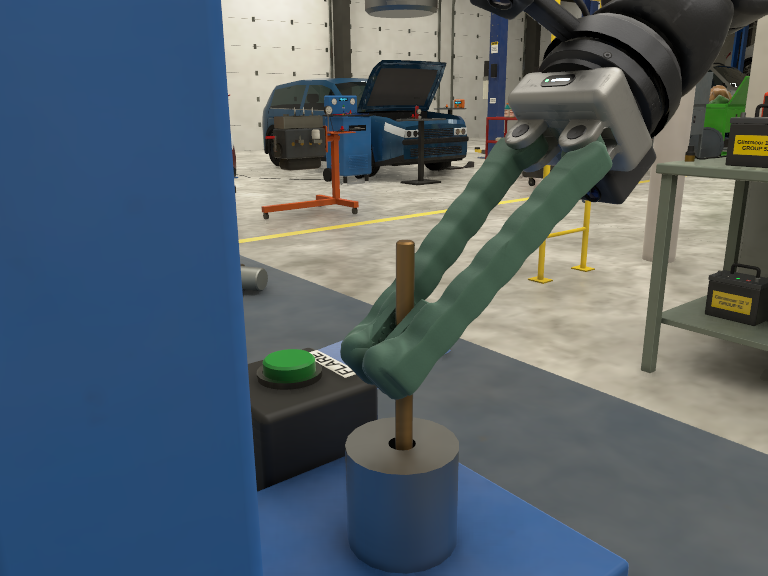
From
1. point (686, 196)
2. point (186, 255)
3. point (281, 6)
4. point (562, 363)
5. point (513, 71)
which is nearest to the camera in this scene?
point (186, 255)

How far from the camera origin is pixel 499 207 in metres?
6.953

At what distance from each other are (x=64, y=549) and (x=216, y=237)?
0.300ft

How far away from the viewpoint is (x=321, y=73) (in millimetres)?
16697

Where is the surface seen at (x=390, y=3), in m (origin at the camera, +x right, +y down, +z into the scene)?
(0.002, -0.104, 0.236)

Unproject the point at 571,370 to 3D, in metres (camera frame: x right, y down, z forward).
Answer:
(0.791, 0.348, 2.724)

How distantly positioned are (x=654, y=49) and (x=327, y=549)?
27.4 cm

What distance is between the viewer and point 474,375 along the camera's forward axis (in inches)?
22.45

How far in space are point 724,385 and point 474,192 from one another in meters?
2.642

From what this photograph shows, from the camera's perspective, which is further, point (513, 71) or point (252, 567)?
point (513, 71)

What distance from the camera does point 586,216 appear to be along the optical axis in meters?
4.246

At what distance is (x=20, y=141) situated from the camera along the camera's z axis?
14.4 centimetres

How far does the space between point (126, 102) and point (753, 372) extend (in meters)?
3.019

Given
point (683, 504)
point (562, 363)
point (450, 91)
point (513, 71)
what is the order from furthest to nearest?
point (513, 71) > point (450, 91) > point (562, 363) > point (683, 504)

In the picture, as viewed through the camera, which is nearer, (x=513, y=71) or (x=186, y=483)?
(x=186, y=483)

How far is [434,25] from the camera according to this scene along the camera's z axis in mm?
18660

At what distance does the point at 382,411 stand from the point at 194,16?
38.4 centimetres

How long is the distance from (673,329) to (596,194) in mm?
3169

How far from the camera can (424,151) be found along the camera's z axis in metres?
9.486

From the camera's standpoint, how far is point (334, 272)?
4.344 metres

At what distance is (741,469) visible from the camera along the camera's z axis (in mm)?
421

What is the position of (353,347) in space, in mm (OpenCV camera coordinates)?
(-13, 26, 277)
